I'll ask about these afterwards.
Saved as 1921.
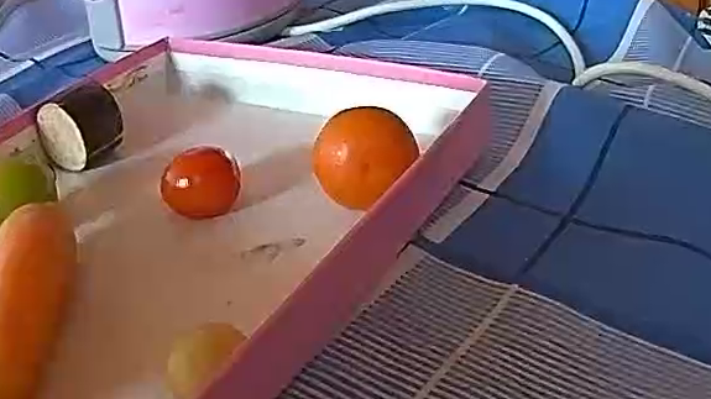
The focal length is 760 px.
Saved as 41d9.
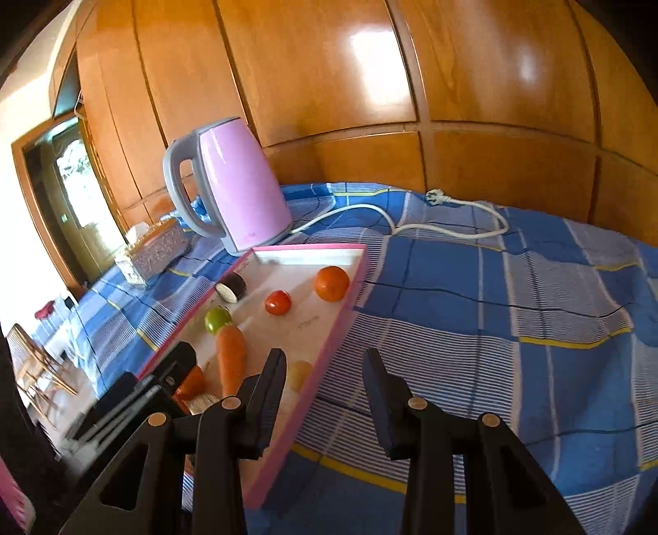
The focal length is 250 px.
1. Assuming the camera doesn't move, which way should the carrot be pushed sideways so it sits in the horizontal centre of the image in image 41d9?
right
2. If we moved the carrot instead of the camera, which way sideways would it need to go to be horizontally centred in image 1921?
right
